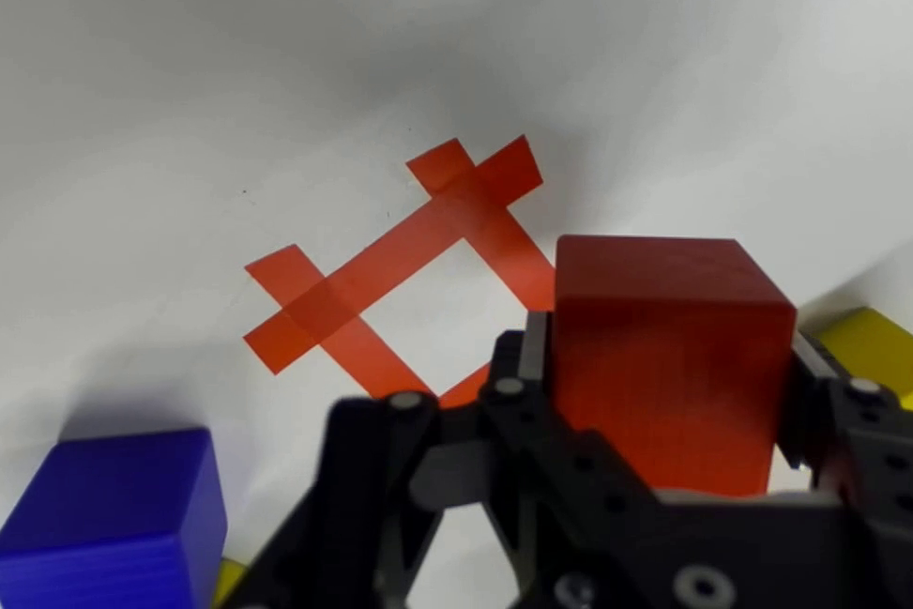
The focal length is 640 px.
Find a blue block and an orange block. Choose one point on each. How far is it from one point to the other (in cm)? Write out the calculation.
Blue block: pixel (111, 537), depth ≈ 18.9 cm
Orange block: pixel (674, 314), depth ≈ 13.5 cm
Offset in the image plane ≈ 16.8 cm
Depth offset = 18.9 - 13.5 = 5.4 cm
Straight-line distance = √(offset in the image plane² + depth offset²) = √(16.8² + 5.4²) = 17.6 cm
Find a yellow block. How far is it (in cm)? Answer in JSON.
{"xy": [883, 354], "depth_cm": 25.8}
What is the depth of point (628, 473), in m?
0.093
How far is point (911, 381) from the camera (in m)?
0.242
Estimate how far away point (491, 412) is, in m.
0.118
